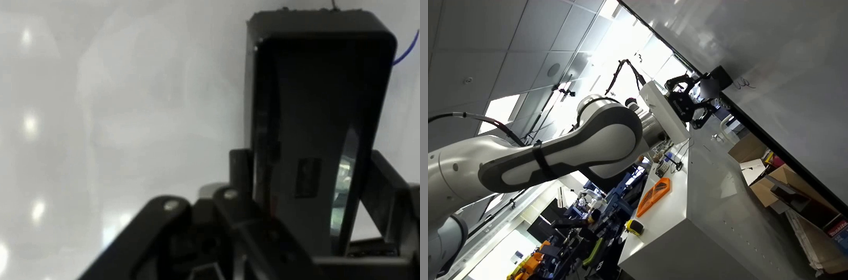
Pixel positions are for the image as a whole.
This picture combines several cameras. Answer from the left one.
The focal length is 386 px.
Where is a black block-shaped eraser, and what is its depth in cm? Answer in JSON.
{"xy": [319, 92], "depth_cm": 13.9}
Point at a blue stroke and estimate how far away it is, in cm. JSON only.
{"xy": [408, 49], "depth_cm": 19.6}
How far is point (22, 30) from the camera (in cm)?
15.3
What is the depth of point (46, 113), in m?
0.172
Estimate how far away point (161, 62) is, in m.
0.172
